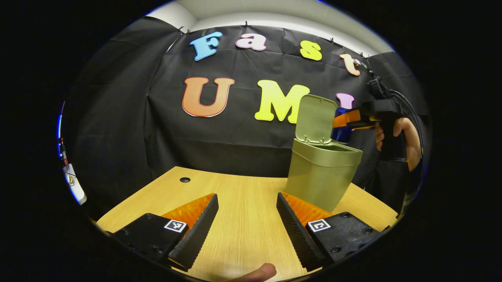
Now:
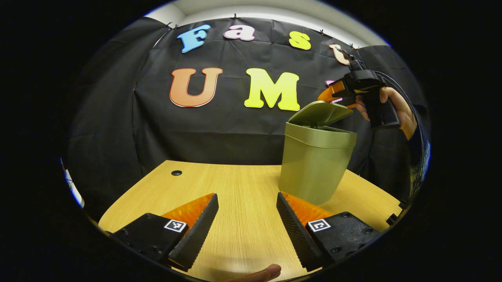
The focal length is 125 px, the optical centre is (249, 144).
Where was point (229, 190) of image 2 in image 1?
[234, 198]
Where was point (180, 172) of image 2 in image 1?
[188, 179]
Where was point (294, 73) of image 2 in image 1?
[305, 85]
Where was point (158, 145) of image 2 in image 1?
[168, 152]
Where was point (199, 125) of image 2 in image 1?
[209, 135]
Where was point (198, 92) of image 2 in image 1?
[210, 102]
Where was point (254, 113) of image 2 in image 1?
[264, 126]
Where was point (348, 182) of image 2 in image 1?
[351, 195]
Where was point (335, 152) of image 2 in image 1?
[339, 170]
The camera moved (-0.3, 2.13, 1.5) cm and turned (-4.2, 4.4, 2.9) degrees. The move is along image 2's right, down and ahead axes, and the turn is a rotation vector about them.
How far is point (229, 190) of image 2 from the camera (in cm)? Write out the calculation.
In image 1: (234, 198)
Lens distortion: too large to triangulate
Depth by eye: about 40.4 cm
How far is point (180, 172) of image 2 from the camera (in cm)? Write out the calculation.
In image 1: (188, 179)
Lens distortion: too large to triangulate
Depth by eye: about 47.8 cm
